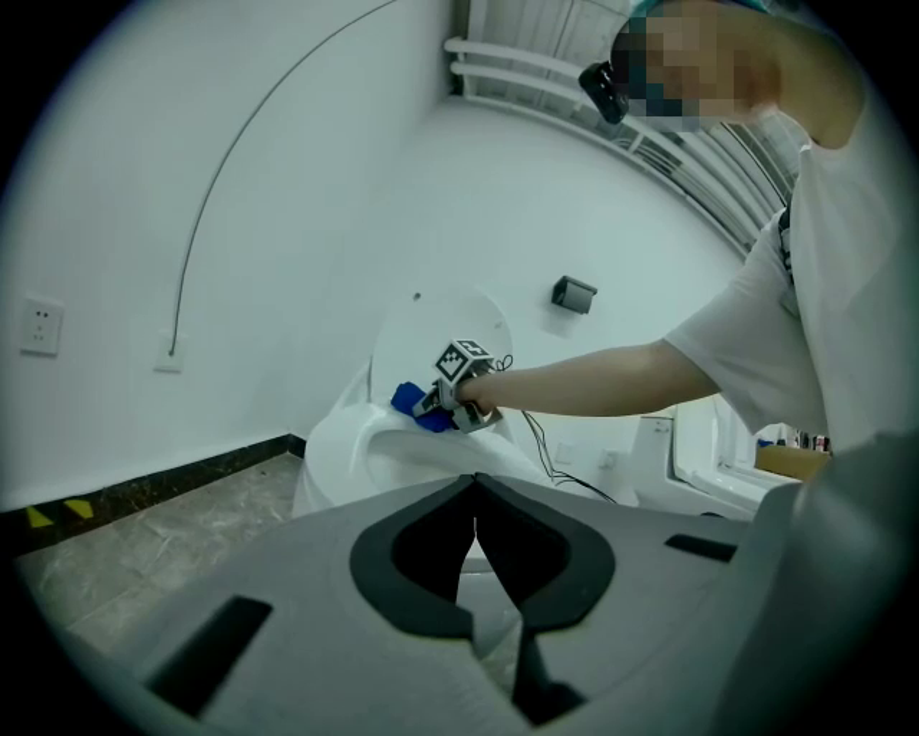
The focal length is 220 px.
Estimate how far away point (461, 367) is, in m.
0.362
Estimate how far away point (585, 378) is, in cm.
28.1
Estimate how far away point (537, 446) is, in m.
0.905
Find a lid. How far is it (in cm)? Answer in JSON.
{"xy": [420, 328], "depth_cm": 56.7}
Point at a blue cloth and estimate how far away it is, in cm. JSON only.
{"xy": [438, 420], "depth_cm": 42.7}
